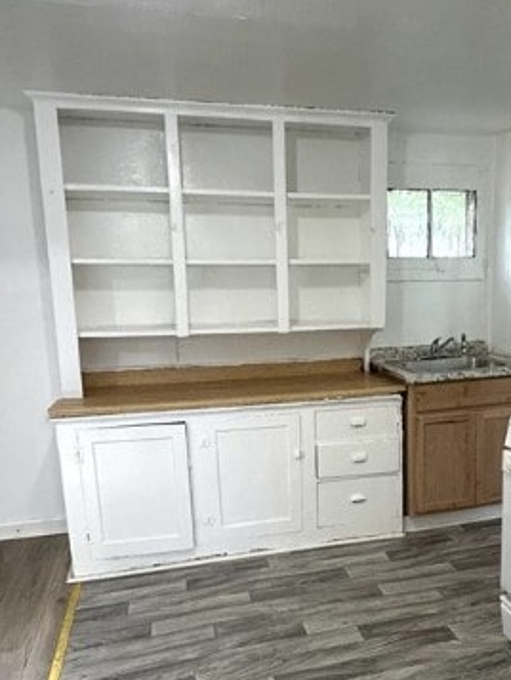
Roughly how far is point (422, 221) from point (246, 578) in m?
2.45

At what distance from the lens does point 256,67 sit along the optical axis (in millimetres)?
2645

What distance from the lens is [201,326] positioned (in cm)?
345

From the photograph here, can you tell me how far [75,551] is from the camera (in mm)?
2939

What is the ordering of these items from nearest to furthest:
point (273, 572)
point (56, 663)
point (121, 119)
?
point (56, 663) → point (273, 572) → point (121, 119)

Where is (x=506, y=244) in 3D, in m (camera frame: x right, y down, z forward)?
(1.67, -0.62, 3.65)

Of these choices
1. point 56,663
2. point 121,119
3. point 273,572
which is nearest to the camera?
point 56,663

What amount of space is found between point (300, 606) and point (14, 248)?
246 cm

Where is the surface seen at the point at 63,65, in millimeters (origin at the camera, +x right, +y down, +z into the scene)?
(-776, -1143, 2717)

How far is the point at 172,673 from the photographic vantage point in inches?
84.0

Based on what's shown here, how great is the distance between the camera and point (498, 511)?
3.24 metres

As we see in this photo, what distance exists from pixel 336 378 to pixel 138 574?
1533 millimetres

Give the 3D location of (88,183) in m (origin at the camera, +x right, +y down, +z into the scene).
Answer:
(-0.84, -0.80, 3.30)

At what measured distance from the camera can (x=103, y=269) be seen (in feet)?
11.3

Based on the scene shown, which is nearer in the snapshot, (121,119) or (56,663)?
(56,663)

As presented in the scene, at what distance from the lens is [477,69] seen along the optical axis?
2560 mm

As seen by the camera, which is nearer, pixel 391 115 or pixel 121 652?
pixel 121 652

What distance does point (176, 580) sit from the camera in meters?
2.85

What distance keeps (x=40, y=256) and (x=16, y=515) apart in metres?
1.51

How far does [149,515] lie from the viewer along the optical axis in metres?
2.96

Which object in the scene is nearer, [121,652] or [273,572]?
[121,652]

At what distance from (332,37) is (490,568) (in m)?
2.48

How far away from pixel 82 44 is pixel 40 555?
8.24 feet
